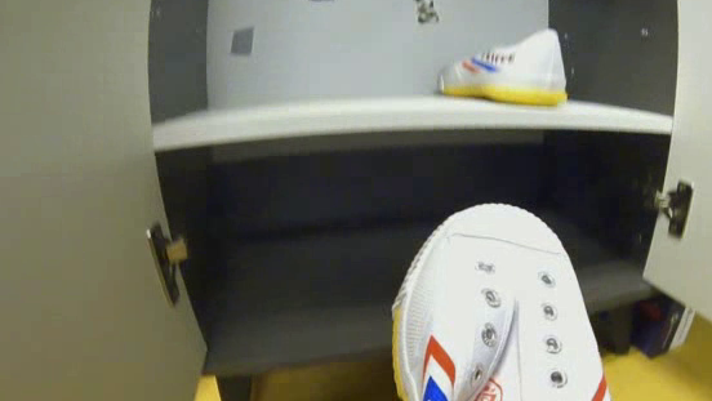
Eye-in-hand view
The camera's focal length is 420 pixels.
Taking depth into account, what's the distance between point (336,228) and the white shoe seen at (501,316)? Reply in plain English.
Around 402 mm.
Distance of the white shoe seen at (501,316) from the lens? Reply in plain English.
It's roughly 150 mm from the lens.
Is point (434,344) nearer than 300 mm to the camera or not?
Yes
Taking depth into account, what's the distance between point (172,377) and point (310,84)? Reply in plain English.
Around 425 mm, point to point.
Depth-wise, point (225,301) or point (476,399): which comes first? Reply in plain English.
The closer one is point (476,399).
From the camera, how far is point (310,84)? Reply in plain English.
Around 521 mm.
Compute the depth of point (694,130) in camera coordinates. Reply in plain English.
Maybe 278 mm.
